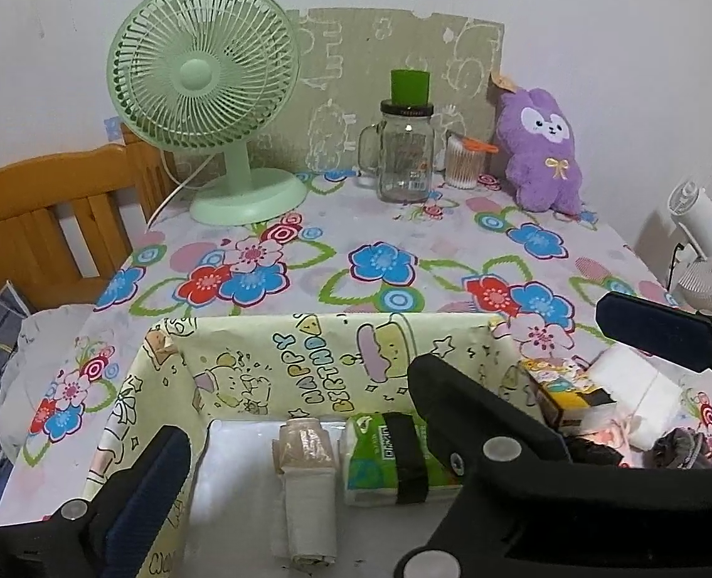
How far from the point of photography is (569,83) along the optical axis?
0.55m

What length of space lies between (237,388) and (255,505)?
0.07m

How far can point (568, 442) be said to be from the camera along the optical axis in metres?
0.20

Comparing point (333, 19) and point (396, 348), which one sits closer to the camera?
point (396, 348)

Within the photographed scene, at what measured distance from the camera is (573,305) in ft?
1.19

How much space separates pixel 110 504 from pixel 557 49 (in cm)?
77.2

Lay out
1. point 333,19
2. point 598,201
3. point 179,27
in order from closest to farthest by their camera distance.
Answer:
point 179,27 < point 333,19 < point 598,201

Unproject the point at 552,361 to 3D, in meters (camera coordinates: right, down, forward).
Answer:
(0.156, 0.054, 0.274)

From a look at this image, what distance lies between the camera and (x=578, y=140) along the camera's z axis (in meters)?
0.62

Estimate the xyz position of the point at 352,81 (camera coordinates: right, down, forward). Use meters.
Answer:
(-0.001, -0.334, 0.556)

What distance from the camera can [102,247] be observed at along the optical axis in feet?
2.14

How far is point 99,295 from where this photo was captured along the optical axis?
70.0 centimetres

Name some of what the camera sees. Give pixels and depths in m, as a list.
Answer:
- yellow box [265,369]: 0.209 m
- worktop [391,250]: 0.433 m
- white roll [306,498]: 0.191 m

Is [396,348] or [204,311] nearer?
[396,348]

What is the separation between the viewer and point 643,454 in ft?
0.68

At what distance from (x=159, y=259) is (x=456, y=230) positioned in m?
0.37

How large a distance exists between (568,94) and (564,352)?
0.52 meters

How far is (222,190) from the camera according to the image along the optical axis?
1.744 feet
